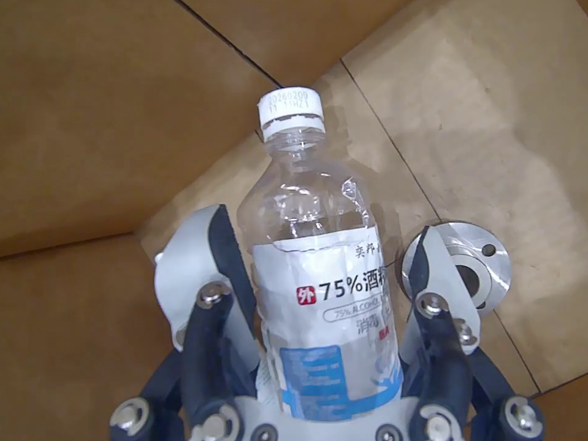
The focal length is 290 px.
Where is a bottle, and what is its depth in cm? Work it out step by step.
Location: (306, 222)
Opposite edges: (253, 263), (380, 243)
Size in the image = sqrt((380 - 253)^2 + (263 - 243)^2) = 129 px
Real size ≈ 5.1 cm
Depth = focal length * real size / size in the image = 290 * 5.1 / 129 = 11.5 cm
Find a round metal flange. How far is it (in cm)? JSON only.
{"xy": [480, 259], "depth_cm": 16.0}
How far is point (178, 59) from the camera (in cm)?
10.6
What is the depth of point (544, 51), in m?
0.143
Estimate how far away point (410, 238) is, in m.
0.176
